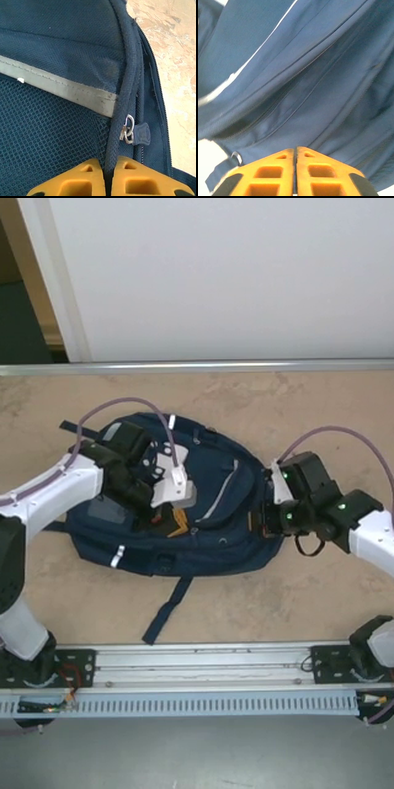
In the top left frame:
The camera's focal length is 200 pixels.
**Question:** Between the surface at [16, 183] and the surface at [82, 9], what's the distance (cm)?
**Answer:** 9.4 cm.

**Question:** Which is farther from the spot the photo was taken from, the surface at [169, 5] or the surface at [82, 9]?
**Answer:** The surface at [169, 5].

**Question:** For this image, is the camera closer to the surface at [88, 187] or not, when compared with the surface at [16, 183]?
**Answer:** Yes.

